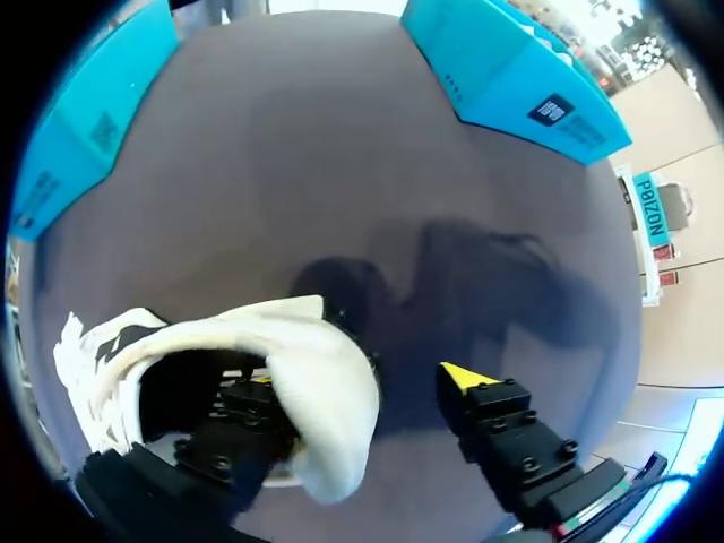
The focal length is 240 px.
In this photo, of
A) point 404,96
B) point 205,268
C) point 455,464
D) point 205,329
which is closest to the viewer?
point 205,329

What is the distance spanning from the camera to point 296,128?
0.557ft

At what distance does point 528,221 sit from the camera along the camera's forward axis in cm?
22.3

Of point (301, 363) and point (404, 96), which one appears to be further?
point (404, 96)

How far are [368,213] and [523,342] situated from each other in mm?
194

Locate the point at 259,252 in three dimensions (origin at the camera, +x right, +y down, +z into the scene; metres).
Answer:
(-0.084, -0.018, 0.154)

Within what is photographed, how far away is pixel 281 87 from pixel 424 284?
0.789ft

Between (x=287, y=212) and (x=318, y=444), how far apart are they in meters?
0.152

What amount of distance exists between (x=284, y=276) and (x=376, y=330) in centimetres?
7.6

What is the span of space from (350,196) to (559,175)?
32.3cm

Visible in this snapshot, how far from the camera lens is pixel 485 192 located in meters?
0.210

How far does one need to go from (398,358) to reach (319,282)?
81 mm

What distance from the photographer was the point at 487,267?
19.9 cm

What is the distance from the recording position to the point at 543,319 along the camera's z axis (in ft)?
0.705

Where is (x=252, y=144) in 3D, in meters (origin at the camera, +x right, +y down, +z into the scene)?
(-0.106, -0.114, 0.159)

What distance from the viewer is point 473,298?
0.192 m

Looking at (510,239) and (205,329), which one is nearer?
(205,329)

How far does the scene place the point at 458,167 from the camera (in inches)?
8.06

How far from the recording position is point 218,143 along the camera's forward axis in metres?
0.151

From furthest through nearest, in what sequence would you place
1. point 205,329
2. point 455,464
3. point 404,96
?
point 404,96, point 455,464, point 205,329

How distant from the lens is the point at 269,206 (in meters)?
0.159

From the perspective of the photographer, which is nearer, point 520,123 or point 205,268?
point 205,268

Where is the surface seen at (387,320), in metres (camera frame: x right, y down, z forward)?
(0.007, 0.031, 0.172)
